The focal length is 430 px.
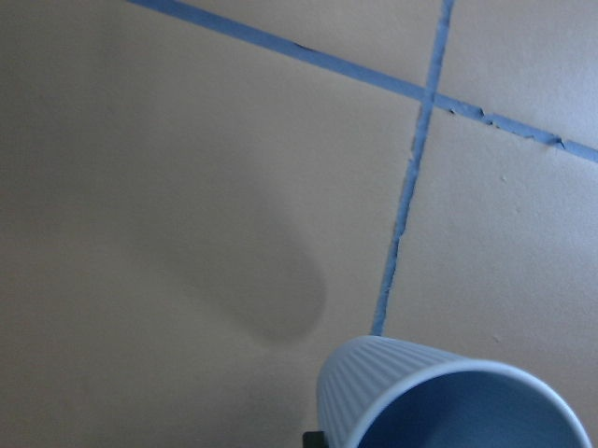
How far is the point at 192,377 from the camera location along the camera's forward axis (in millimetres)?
268

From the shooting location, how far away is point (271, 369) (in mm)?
284

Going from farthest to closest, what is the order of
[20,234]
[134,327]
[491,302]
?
[491,302]
[134,327]
[20,234]

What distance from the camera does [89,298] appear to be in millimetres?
246

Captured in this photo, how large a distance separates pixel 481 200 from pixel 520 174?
0.138 feet

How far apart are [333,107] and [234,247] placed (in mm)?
112

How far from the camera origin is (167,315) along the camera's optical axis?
0.856ft

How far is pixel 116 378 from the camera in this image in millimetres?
254

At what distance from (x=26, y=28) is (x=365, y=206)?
0.221 metres

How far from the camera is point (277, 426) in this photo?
28.7 cm

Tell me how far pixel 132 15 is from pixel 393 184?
193 millimetres

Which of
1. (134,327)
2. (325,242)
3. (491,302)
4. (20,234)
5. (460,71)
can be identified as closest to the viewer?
(20,234)

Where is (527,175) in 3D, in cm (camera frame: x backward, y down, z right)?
(-34.0, -4.0, 17.9)

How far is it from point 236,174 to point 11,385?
0.172 metres

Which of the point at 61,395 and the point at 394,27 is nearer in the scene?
the point at 61,395

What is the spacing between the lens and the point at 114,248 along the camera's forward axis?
0.249 m

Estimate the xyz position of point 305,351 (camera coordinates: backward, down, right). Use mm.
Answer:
(-290, 83, 4)

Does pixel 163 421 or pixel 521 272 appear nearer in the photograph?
pixel 163 421

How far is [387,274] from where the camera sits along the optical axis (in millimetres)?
306

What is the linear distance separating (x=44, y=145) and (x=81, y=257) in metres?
0.064

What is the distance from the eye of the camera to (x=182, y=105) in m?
0.255

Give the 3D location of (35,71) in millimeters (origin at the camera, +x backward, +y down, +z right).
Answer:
(-231, -83, -140)

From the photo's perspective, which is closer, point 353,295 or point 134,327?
point 134,327
